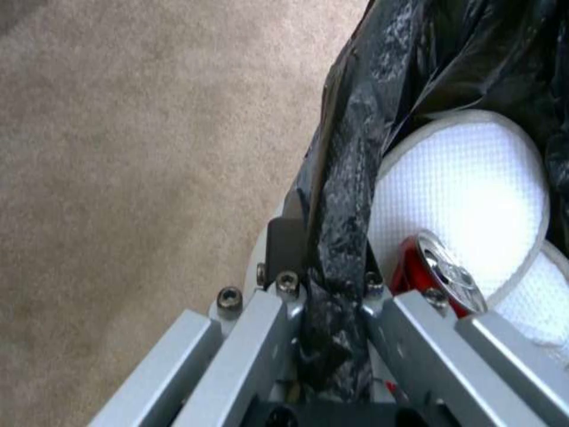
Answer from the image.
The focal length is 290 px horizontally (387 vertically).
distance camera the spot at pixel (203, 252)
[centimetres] about 44.3 cm
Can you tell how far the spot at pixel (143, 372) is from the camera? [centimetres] about 6.9 cm
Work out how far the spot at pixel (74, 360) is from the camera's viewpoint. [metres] about 0.347 m
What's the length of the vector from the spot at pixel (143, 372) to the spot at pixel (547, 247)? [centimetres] about 24.4 cm
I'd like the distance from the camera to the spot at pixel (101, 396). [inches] about 13.6 in
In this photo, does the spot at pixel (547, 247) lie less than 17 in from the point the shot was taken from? yes
